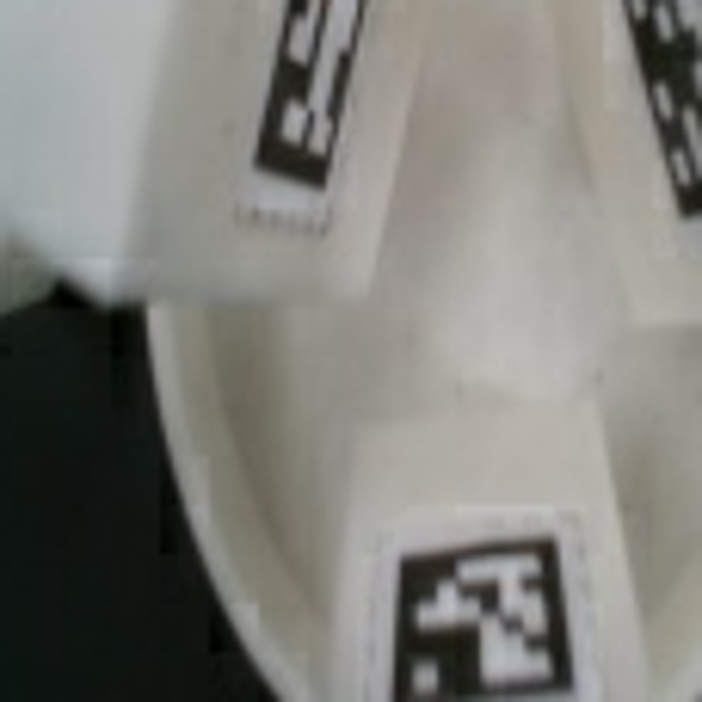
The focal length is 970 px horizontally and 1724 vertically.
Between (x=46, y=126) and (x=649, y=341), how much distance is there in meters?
0.112

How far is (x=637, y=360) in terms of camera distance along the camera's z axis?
164 mm

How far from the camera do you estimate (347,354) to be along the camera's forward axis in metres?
0.167

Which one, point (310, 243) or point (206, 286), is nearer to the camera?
point (206, 286)

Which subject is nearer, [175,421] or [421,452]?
[421,452]

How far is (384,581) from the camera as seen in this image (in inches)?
4.78

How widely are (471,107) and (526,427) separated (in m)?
0.037

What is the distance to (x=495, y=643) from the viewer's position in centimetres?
10.9

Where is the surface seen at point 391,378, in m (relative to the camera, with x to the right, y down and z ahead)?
(0.007, 0.003, 0.167)

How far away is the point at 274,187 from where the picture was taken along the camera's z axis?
0.108m

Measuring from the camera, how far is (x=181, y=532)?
18.0cm

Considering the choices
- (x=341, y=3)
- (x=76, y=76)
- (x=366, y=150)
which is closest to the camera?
(x=76, y=76)

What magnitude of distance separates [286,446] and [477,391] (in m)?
0.033

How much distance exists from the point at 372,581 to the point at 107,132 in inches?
2.08

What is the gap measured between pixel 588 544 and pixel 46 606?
107 mm

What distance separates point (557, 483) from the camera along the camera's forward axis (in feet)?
0.428

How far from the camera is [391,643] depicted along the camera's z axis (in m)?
0.113

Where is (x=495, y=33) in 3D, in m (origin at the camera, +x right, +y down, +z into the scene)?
(0.025, -0.031, 0.165)

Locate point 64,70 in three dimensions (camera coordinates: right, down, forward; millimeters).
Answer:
(-23, -13, 82)

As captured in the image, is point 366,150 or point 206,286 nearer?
point 206,286

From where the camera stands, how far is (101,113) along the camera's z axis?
3.23 inches

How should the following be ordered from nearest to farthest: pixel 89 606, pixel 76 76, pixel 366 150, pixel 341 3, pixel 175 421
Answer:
1. pixel 76 76
2. pixel 341 3
3. pixel 366 150
4. pixel 175 421
5. pixel 89 606

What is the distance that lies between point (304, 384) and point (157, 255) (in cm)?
8.1
